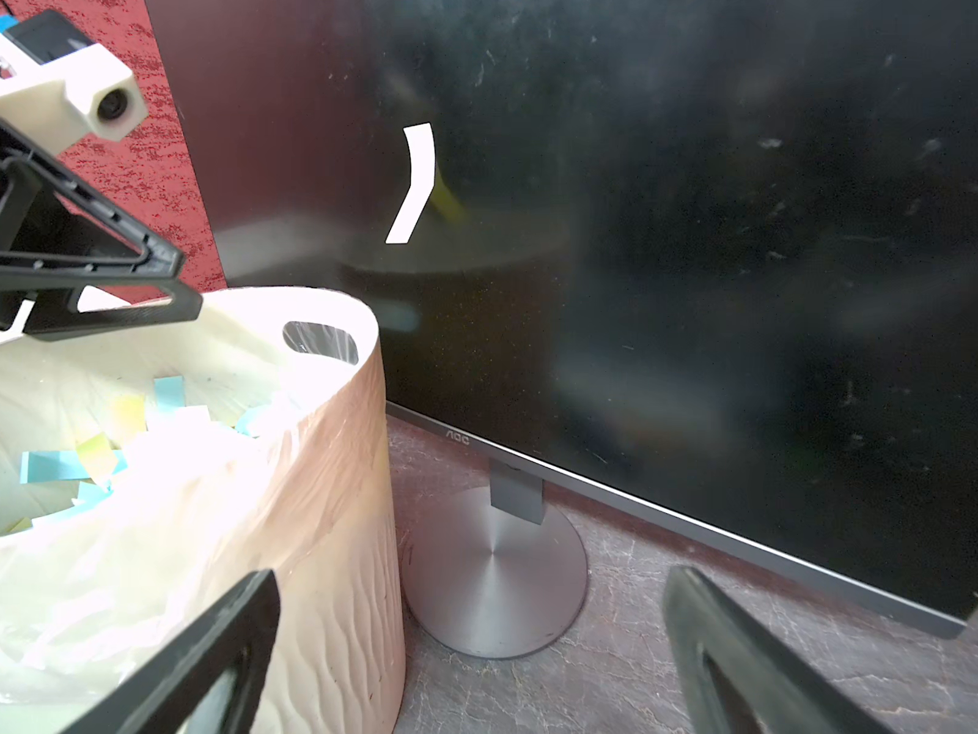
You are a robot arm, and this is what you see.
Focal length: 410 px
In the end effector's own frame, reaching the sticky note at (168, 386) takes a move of 252 millimetres left, 85 millimetres down and 235 millimetres forward.
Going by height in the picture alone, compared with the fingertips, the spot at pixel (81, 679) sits lower.
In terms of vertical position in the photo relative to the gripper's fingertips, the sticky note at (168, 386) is further up.
